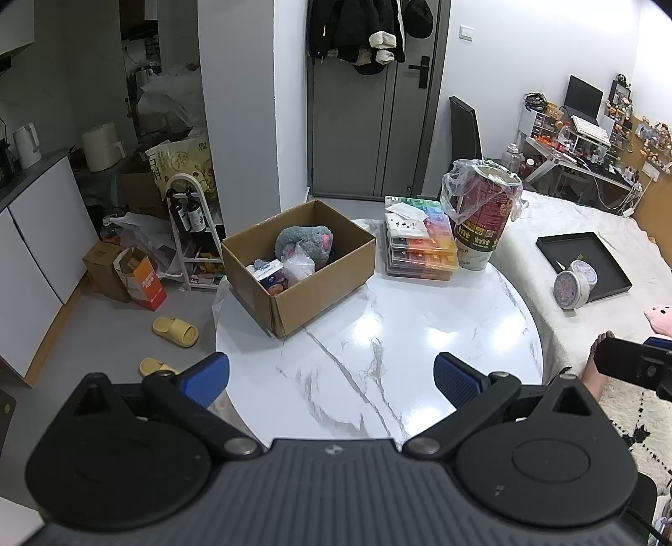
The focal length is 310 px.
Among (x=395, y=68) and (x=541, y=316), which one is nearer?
(x=541, y=316)

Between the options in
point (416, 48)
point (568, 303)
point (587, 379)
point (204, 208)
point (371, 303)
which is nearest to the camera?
point (371, 303)

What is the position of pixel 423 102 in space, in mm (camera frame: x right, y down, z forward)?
(555, -1094, 1631)

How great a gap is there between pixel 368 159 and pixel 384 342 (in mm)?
1730

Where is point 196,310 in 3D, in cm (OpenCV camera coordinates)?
(-64.3, 13.7, 137.4)

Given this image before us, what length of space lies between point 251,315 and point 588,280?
1145mm

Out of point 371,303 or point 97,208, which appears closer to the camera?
point 371,303

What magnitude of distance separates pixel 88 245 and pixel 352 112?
1774 mm

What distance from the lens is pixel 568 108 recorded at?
1401 mm

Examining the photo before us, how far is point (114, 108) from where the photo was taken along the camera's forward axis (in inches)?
57.23

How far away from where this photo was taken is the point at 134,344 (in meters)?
1.22

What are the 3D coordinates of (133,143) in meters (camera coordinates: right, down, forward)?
(-1.332, -0.926, 1.633)

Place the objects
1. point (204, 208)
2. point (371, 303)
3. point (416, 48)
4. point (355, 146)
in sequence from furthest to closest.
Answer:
1. point (355, 146)
2. point (416, 48)
3. point (204, 208)
4. point (371, 303)

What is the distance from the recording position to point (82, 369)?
1084mm

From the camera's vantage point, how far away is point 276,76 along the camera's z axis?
2.768ft

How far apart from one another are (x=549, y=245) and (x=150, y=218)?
6.002 ft

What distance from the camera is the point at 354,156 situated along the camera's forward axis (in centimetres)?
194.0

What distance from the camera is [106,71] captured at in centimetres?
126.3

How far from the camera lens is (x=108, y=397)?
2.58 inches

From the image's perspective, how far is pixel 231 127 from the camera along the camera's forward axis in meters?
0.93

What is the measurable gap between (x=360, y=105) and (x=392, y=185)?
601 millimetres

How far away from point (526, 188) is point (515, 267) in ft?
2.68

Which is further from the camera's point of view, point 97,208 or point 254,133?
point 97,208
